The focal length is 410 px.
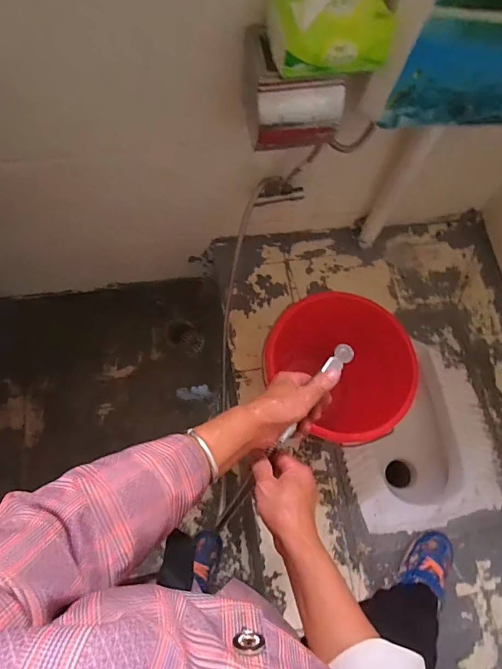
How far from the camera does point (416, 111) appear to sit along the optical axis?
68.3 cm

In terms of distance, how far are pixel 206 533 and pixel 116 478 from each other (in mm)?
880

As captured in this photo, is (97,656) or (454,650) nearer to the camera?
(97,656)

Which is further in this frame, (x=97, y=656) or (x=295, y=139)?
(x=295, y=139)

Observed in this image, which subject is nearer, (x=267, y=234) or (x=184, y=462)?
(x=184, y=462)

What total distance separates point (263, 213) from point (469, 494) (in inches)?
34.73

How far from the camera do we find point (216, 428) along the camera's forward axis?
404 millimetres

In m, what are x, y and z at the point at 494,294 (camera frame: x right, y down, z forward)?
(0.687, -0.114, 1.162)

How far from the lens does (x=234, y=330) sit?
1104 millimetres

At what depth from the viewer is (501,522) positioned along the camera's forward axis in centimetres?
97.9

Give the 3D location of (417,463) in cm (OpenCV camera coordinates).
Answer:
(46.5, 36.1, 114.8)

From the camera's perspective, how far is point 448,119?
0.728 meters

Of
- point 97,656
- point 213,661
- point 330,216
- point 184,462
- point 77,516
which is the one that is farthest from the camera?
point 330,216

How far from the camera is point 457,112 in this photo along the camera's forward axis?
70.8 cm

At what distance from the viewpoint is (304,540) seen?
1.264 ft

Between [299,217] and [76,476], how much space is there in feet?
3.240

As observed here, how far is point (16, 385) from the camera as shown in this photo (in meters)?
1.253

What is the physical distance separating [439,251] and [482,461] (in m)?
0.584

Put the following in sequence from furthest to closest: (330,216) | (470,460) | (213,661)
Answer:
(330,216) > (470,460) > (213,661)

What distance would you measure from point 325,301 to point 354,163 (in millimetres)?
475

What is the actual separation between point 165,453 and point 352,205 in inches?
38.58

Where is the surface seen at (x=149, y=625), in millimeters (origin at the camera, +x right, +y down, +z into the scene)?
(-43, 123, 173)

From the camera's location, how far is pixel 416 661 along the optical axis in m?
0.334
